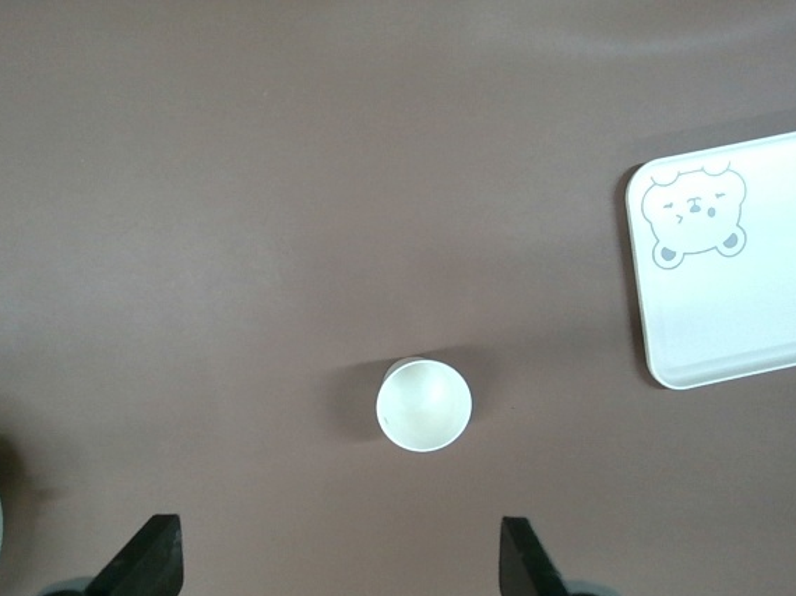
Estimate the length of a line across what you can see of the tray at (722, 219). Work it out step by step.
True size ≈ 22.2 cm
Edge pixels: (718, 149), (750, 374)
Apparent size = √((750 - 718)² + (374 - 149)²) = 227 px
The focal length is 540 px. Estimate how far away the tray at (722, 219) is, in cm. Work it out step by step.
Depth = focal length × true size / apparent size = 540 × 22.2 / 227 = 52.8 cm
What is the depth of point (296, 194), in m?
0.496
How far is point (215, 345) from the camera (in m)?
0.510
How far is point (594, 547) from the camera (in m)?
0.554
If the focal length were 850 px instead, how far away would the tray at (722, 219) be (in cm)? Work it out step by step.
Depth = focal length × true size / apparent size = 850 × 22.2 / 227 = 83.1 cm
